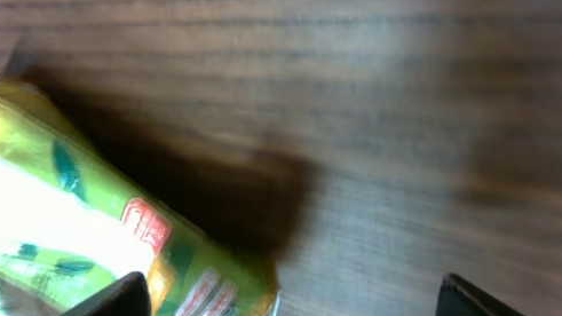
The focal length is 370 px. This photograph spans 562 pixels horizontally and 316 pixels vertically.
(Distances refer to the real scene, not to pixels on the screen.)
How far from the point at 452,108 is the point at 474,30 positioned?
21mm

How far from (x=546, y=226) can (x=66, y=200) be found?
14.7 centimetres

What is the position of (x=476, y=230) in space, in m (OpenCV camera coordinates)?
(0.062, 0.023, 0.115)

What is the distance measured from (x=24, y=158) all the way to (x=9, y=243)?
0.120 feet

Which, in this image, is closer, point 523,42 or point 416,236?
point 523,42

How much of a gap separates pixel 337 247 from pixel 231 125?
0.058 m

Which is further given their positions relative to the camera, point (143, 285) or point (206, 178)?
point (206, 178)

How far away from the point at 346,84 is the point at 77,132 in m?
0.100

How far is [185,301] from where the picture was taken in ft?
0.382

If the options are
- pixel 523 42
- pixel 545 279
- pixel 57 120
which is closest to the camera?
pixel 523 42

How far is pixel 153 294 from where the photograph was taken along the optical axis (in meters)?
0.115

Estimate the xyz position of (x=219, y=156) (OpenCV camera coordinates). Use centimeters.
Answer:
(-2.2, -0.1, 13.7)

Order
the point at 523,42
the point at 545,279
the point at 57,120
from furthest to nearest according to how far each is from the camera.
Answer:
1. the point at 57,120
2. the point at 545,279
3. the point at 523,42

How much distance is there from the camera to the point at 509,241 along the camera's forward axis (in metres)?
0.113

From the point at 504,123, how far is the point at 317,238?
72 mm

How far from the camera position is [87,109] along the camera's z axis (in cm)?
14.8

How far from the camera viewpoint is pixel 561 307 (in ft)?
0.380

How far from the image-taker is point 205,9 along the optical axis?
11.6 cm

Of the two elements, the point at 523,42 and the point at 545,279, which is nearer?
the point at 523,42

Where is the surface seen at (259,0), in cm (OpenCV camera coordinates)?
(-0.6, -4.6, 10.9)

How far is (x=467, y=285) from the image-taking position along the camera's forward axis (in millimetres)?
82

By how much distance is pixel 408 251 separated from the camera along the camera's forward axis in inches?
4.97

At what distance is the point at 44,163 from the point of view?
0.117 metres
